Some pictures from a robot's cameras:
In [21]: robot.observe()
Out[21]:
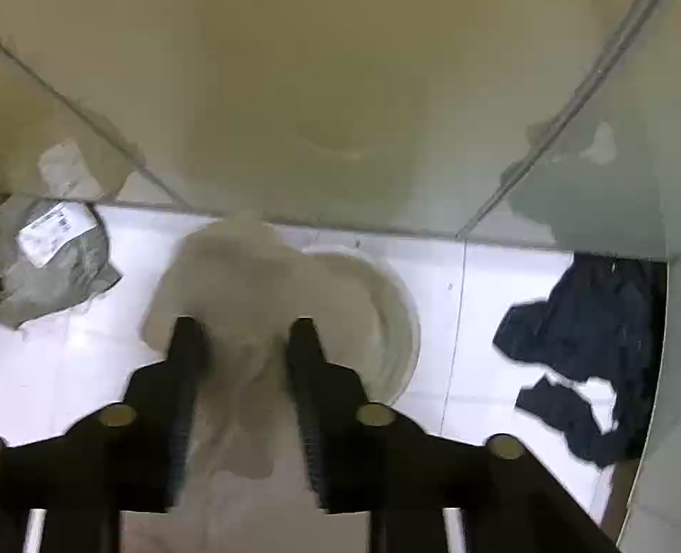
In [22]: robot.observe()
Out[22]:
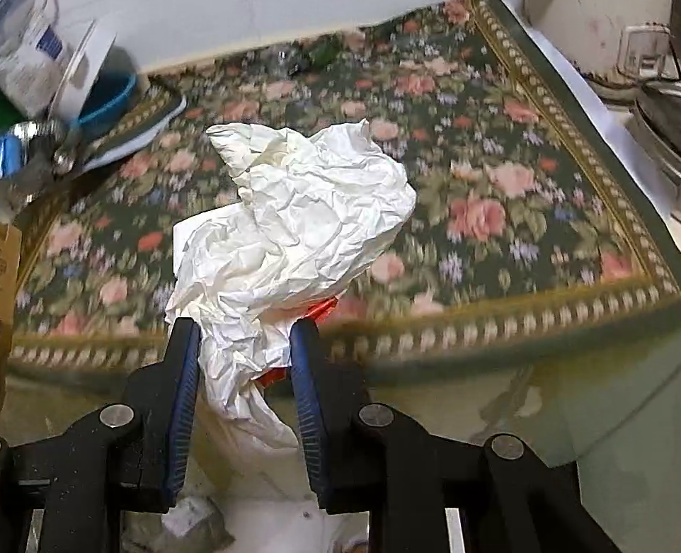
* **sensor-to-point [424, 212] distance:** 16.0 inches.
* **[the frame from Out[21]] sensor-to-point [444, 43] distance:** 6.4 inches.
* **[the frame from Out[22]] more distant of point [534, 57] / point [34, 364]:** Point [534, 57].
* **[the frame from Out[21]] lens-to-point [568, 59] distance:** 6.1 inches.
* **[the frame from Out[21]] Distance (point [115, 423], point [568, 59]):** 8.2 inches.
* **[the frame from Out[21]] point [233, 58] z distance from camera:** 7.4 inches.
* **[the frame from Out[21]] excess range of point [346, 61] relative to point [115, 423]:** 4.4 inches.
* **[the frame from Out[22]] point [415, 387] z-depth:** 12.5 inches.
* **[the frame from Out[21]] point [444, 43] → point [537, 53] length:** 1.7 inches.
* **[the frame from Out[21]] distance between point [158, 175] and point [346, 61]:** 11.1 inches.
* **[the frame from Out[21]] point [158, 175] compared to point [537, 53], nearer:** Point [537, 53].
